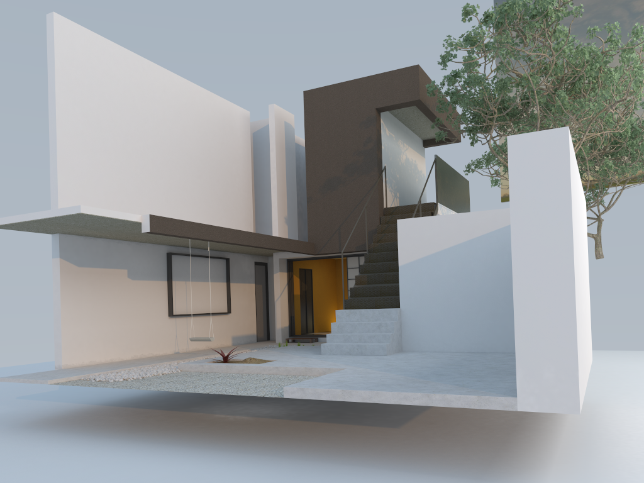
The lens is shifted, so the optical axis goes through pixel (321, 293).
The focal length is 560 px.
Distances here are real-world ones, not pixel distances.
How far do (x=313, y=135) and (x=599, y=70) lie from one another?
584 cm

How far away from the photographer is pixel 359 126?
12101 millimetres

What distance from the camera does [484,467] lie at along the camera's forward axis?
5289mm

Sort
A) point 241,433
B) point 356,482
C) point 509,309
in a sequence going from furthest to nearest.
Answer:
point 509,309 > point 241,433 > point 356,482

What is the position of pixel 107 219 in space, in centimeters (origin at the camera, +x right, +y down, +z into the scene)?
(-300, -104, 777)

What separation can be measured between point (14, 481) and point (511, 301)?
6955mm

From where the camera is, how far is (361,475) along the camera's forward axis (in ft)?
16.9

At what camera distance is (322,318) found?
15321mm

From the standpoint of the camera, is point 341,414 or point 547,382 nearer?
point 547,382

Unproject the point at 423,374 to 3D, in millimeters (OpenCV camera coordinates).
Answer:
(1172, 930, 6410)

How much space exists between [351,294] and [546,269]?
19.1ft

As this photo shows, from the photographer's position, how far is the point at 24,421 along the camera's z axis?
8305 mm

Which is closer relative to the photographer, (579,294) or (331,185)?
(579,294)

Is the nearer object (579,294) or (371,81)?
(579,294)

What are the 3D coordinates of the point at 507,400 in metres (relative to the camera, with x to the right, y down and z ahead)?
(1.59, 0.91, 4.78)

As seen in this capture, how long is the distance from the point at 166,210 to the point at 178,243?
85cm

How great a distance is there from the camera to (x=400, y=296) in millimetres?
9428

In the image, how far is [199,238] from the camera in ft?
29.7

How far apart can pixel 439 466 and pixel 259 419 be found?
3.20 metres

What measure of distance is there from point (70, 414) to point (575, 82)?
33.6 feet

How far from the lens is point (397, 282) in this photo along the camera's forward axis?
401 inches

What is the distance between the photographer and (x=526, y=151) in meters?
4.70

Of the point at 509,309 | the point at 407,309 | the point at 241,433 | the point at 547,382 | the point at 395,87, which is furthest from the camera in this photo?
the point at 395,87
